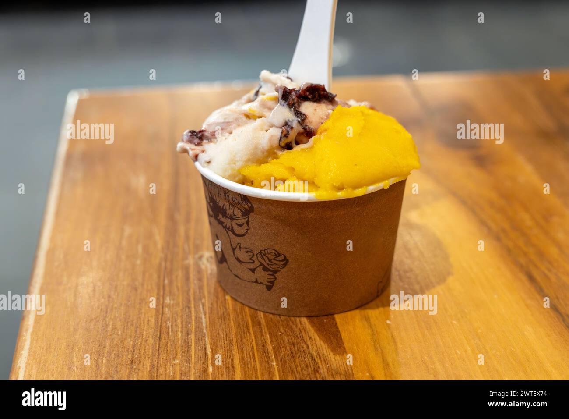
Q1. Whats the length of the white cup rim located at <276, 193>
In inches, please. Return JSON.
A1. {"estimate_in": 3.5}

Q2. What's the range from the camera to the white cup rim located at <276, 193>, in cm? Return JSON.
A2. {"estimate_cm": 37.2}

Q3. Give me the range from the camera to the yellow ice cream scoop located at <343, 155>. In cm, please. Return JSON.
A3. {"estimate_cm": 37.7}

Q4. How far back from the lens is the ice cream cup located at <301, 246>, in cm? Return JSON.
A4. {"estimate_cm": 38.9}

